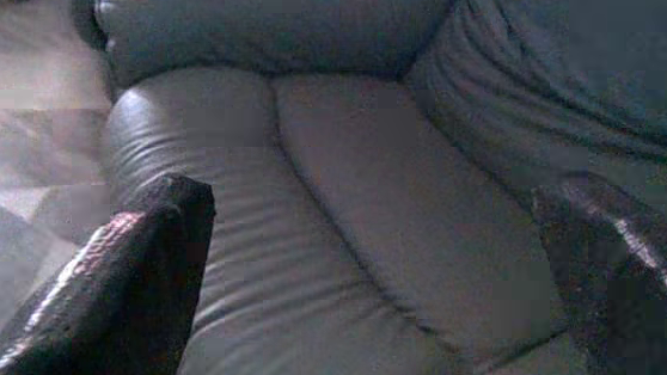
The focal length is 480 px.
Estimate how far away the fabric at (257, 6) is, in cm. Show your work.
Physical span ~ 58.3 cm
Edges: (96, 12), (447, 0)
Apparent span = sqrt((447 - 96)**2 + (12 - 0)**2) = 351 px
Depth = focal length * physical span / apparent span = 480 * 58.3 / 351 = 79.7 cm
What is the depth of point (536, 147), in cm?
67.9
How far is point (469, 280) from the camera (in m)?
0.564
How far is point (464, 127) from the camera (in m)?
0.756
